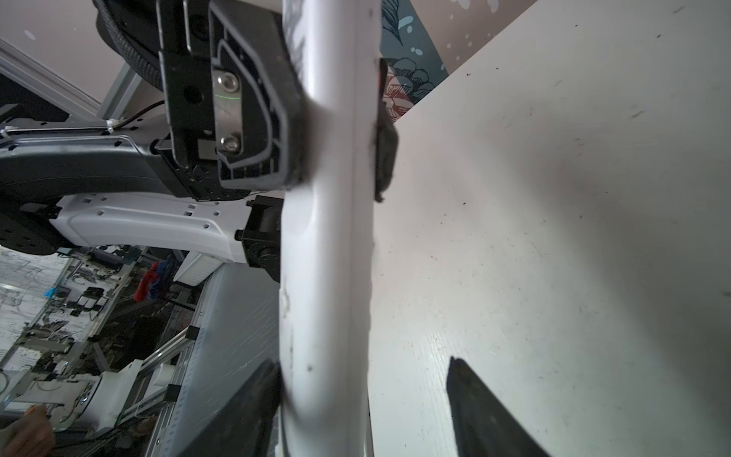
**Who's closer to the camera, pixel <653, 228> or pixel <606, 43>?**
Pixel <653, 228>

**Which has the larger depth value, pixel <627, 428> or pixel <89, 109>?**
Pixel <89, 109>

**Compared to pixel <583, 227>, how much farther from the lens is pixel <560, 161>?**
4.0 centimetres

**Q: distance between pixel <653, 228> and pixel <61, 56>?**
86.8 centimetres

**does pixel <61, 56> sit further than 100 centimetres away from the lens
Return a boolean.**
False

